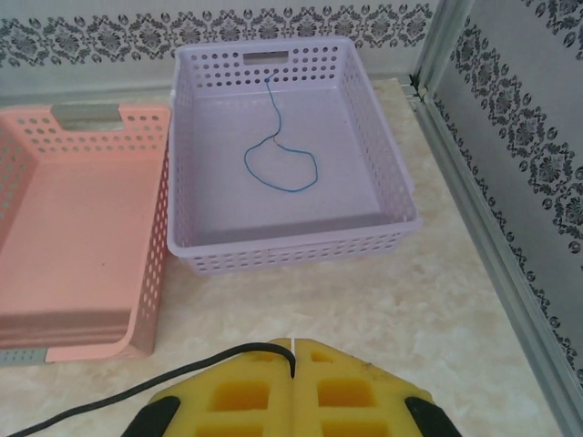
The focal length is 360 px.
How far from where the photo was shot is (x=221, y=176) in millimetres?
478

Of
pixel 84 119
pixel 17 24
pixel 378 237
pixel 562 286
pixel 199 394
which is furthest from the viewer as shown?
pixel 17 24

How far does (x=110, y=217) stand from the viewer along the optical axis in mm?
439

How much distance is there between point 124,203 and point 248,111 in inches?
8.92

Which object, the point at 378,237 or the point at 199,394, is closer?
the point at 199,394

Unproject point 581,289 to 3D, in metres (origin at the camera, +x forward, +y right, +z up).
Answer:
(0.385, 0.315, -0.073)

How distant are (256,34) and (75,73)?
0.294 m

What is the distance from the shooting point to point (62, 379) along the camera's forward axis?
0.344 metres

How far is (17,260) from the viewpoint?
1.327 feet

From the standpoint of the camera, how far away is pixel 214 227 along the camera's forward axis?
437 mm

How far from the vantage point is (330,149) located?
0.512 meters

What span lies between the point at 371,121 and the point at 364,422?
450 mm

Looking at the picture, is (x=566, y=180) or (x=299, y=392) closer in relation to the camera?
(x=299, y=392)

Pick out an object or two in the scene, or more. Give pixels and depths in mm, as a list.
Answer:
- purple basket (291, 250): 369 mm

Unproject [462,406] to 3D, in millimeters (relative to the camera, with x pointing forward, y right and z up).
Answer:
(341, 164, -177)

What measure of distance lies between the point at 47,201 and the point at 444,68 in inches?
24.98

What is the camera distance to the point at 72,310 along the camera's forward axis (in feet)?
1.235

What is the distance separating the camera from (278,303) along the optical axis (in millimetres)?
392
